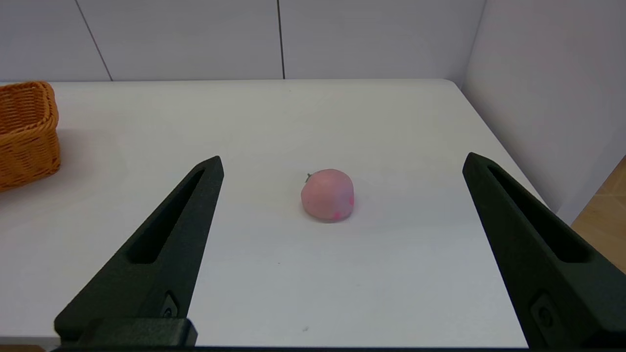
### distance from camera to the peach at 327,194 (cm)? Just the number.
33.8

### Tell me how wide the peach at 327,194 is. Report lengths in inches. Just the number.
2.4

